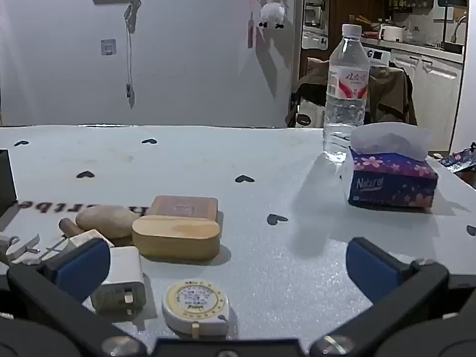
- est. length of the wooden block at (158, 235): 8.2 cm
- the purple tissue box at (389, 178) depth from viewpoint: 42.9 cm
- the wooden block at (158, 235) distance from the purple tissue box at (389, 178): 28.5 cm
